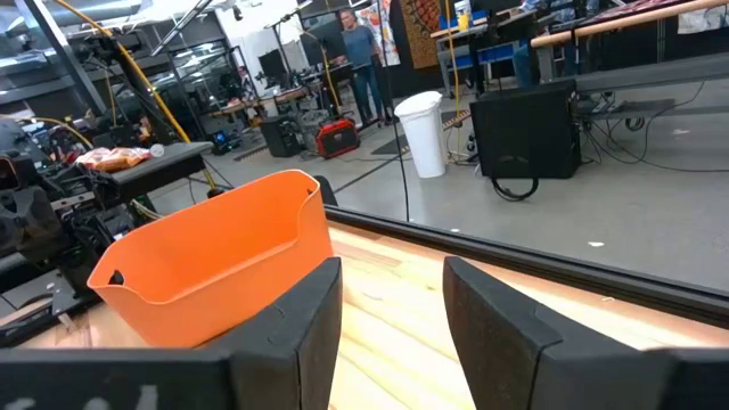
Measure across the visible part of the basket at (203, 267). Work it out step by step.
Physical size ≈ 25.2 cm
Edge pixels: (114, 309), (325, 219)
Apparent size = sqrt((325 - 114)^2 + (309 - 219)^2) = 229 px
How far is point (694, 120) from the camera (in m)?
2.47
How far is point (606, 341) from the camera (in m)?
0.06
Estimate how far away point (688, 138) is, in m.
2.27
